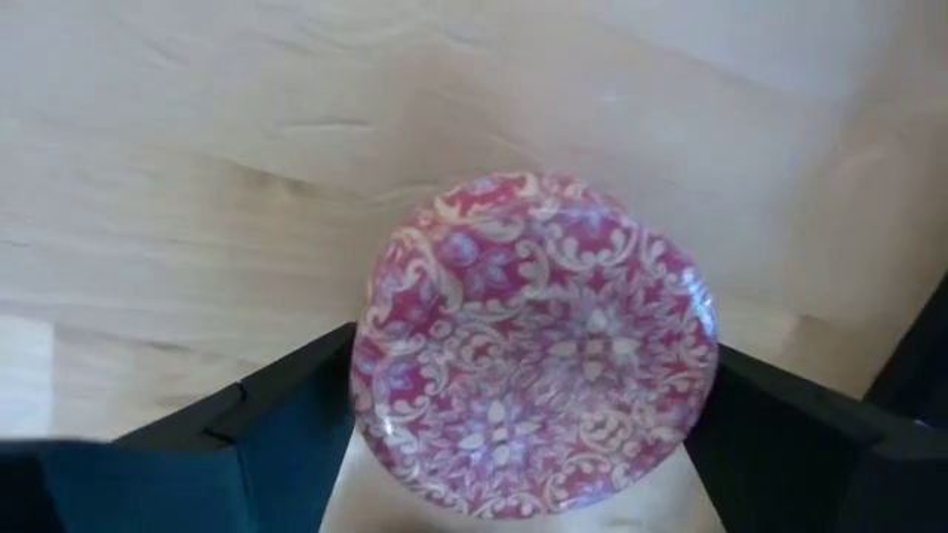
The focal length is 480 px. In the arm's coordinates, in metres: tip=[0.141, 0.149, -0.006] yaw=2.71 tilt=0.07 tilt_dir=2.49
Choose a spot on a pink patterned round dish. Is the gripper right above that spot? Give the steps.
Pink patterned round dish: pixel (538, 387)
Going straight down, the gripper lands at: (518, 344)
Offset right in the picture ~ -0.001 m
Offset up in the picture ~ 0.009 m (measured parallel to the ground, though from here the point appears below the landing spot)
Picture right, in the arm's axes = (cos(yaw), sin(yaw)) = (cos(2.71), sin(2.71)) = (-0.908, 0.418)
Picture up, in the arm's axes = (-sin(yaw), cos(yaw)) = (-0.418, -0.908)
Move = offset right * picture right + offset up * picture up = -0.001 * (-0.908, 0.418) + 0.009 * (-0.418, -0.908) = (-0.003, -0.009) m
Target = tip + move = (0.141, 0.149) + (-0.003, -0.009) = (0.138, 0.140) m
Distance to move = sqrt((-0.003)**2 + (-0.009)**2) = 0.009 m
Lined up (within 0.02 m)? 0.009 < 0.02, so yes
